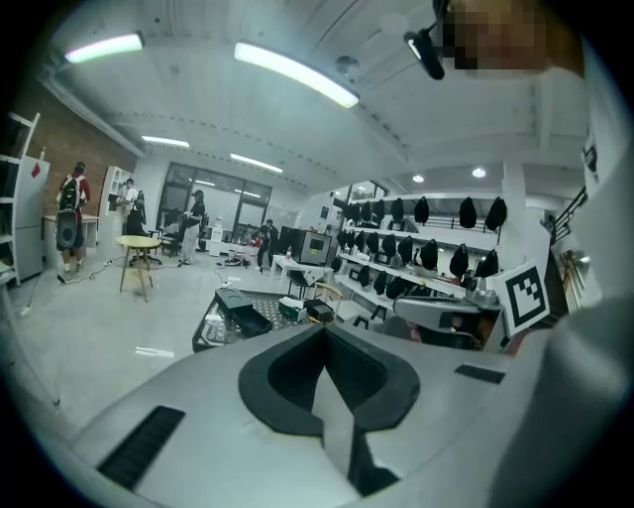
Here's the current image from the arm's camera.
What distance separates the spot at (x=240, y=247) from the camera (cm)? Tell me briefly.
Measured from the camera, the spot at (x=240, y=247) is 420.4 cm away.

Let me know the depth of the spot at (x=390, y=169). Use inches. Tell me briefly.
The distance from the camera to the spot at (x=390, y=169) is 93.6 in.

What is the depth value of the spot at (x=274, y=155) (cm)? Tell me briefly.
The distance from the camera to the spot at (x=274, y=155) is 305.4 cm.

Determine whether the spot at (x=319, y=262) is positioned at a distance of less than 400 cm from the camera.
yes

